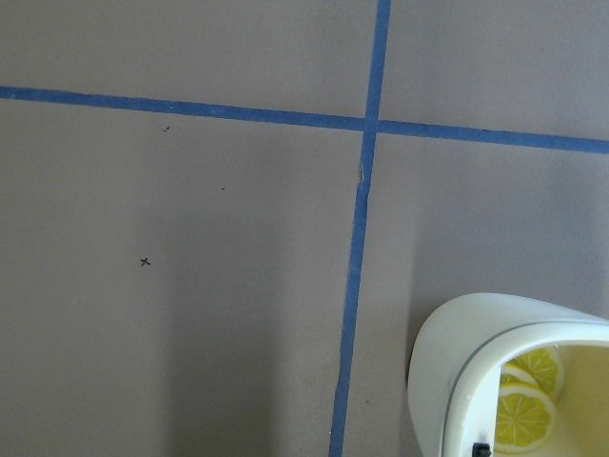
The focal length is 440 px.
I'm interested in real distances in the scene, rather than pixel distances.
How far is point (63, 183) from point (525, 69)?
0.371m

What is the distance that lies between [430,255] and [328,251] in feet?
0.258

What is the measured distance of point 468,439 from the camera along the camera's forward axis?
0.209 metres

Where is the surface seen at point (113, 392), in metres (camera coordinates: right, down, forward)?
(-0.153, 0.132, 0.351)

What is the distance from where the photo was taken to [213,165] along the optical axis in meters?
0.345

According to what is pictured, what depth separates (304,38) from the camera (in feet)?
1.120

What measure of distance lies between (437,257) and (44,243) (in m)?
0.311

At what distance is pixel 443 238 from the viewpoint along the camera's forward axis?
340 millimetres

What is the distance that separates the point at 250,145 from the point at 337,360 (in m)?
0.181

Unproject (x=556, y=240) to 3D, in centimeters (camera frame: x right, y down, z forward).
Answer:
(19.2, 1.0, 33.7)

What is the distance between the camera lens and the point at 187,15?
0.345 m

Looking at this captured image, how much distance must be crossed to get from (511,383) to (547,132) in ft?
0.630

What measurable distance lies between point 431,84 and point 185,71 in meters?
0.192

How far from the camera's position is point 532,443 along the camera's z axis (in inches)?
12.66

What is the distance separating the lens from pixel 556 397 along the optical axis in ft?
1.094

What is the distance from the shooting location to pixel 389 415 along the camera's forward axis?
0.343 m

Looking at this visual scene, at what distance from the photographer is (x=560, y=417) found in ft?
1.086

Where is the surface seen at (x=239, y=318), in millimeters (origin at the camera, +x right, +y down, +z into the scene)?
(-52, 72, 347)
